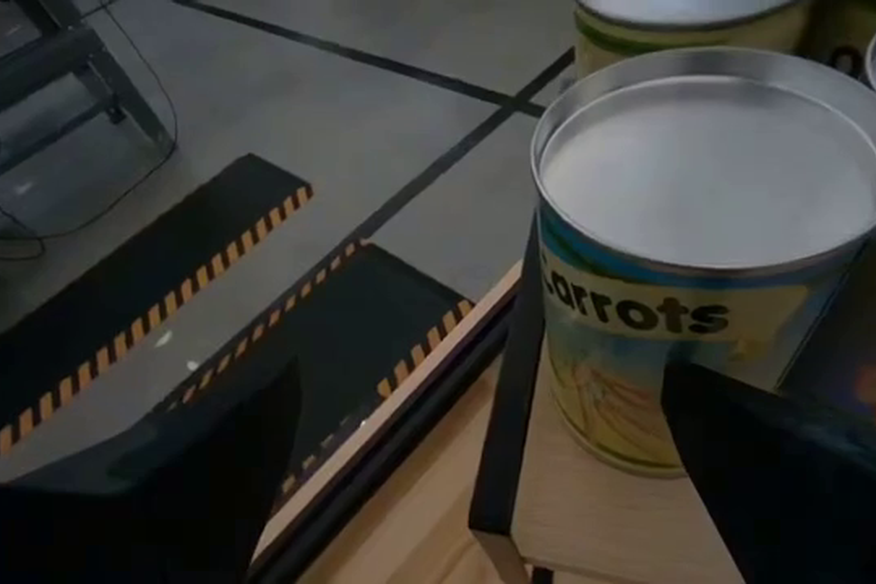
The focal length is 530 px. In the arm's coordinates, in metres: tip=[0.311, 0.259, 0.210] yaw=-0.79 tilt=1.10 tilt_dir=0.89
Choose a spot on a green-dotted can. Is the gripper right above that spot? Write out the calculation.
Green-dotted can: at (625, 26)
Going straight down, the gripper lands at: (517, 465)
Offset right in the picture ~ 0.046 m
Offset up in the picture ~ 0.089 m
Picture right, in the arm's axes = (cos(yaw), sin(yaw)) = (cos(-0.79), sin(-0.79)) = (0.704, -0.710)
Picture up, in the arm's axes = (-sin(yaw), cos(yaw)) = (0.710, 0.704)
Move = offset right * picture right + offset up * picture up = 0.046 * (0.704, -0.710) + 0.089 * (0.710, 0.704) = (0.096, 0.030) m
New position = tip + move = (0.311, 0.259) + (0.096, 0.030) = (0.407, 0.289) m
Length of the move = sqrt(0.096**2 + 0.030**2) = 0.101 m
Lined up (within 0.02 m)? 0.101 >= 0.02, so no
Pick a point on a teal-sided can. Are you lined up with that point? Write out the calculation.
Teal-sided can: at (722, 154)
Going straight down, the gripper lands at: (517, 465)
Offset right in the picture ~ 0.051 m
Offset up in the picture ~ 0.031 m
Picture right, in the arm's axes = (cos(yaw), sin(yaw)) = (cos(-0.79), sin(-0.79)) = (0.704, -0.710)
Picture up, in the arm's axes = (-sin(yaw), cos(yaw)) = (0.710, 0.704)
Move = offset right * picture right + offset up * picture up = 0.051 * (0.704, -0.710) + 0.031 * (0.710, 0.704) = (0.058, -0.014) m
New position = tip + move = (0.311, 0.259) + (0.058, -0.014) = (0.369, 0.245) m
Length of the move = sqrt(0.058**2 + (-0.014)**2) = 0.060 m
Lined up (within 0.02 m)? 0.060 >= 0.02, so no
